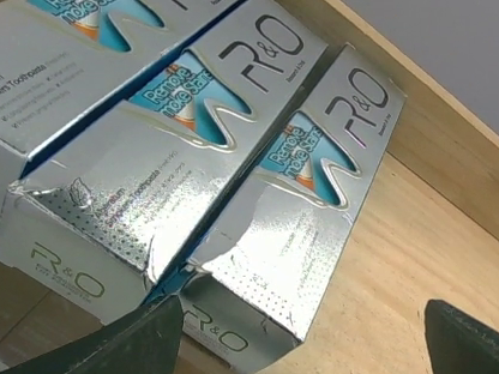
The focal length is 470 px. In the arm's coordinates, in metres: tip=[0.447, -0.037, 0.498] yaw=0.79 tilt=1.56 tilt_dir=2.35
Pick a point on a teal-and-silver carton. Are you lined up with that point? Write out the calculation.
Teal-and-silver carton: at (260, 270)
Where the gripper would land if it went straight down: (291, 316)
Error right in the image ≈ -0.013 m
Error up in the image ≈ 0.013 m
Image right, in the arm's axes = (cos(yaw), sin(yaw)) = (cos(0.79), sin(0.79)) = (0.704, 0.710)
Image up, in the arm's axes = (-sin(yaw), cos(yaw)) = (-0.710, 0.704)
Move = error right × image right + error up × image up = -0.013 × (0.704, 0.710) + 0.013 × (-0.710, 0.704) = (-0.018, 0.000) m
Target = tip + move = (0.447, -0.037) + (-0.018, 0.000) = (0.429, -0.037) m
Distance to move = √((-0.018)² + 0.000²) = 0.018 m
Lined up (within 0.02 m)? 0.018 < 0.02, so yes
